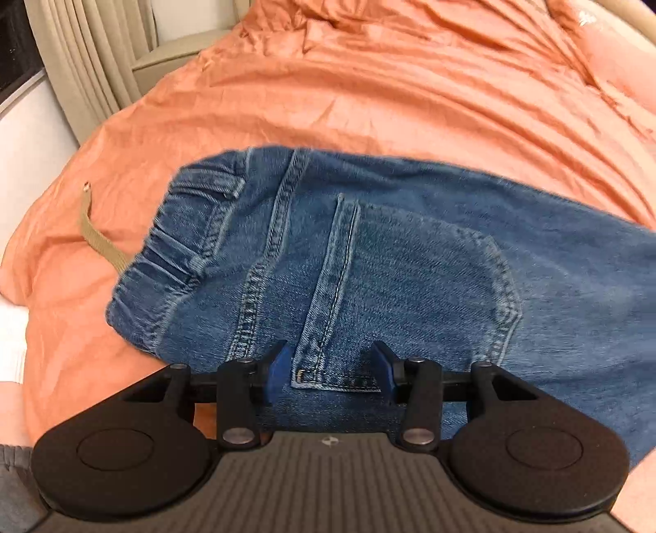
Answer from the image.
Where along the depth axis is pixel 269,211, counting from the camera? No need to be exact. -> ~20 centimeters
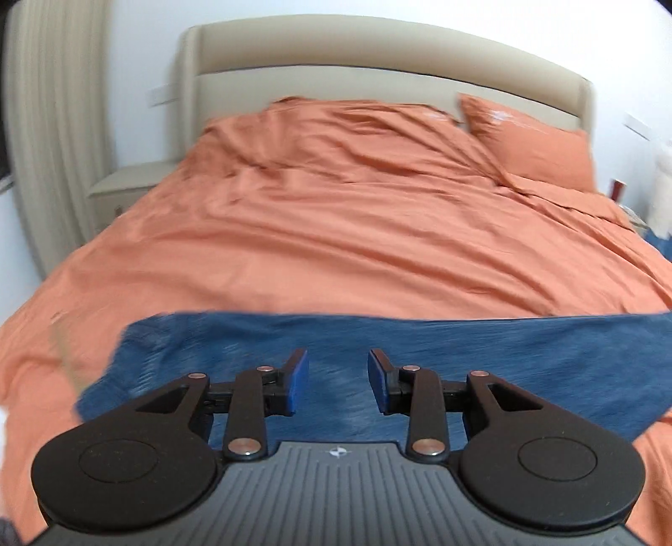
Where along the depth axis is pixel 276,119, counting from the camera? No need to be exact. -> ~86 centimeters
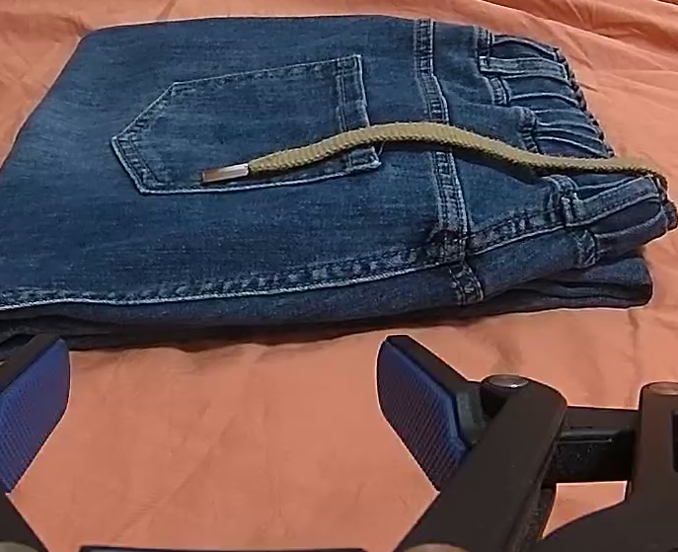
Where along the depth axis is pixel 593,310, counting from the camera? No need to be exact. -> ~32 centimeters
